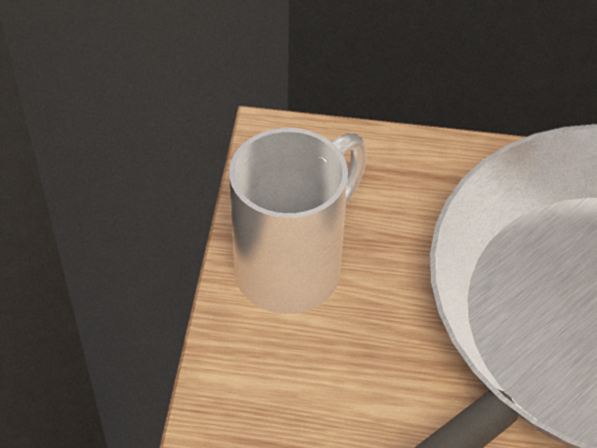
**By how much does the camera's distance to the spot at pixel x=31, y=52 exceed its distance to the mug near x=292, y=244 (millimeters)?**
1511 millimeters

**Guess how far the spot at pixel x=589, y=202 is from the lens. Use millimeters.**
747 millimeters

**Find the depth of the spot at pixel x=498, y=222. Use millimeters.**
729 millimeters

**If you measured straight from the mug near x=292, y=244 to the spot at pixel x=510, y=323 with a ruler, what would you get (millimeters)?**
147 millimeters

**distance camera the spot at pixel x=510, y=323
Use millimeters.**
687 millimeters

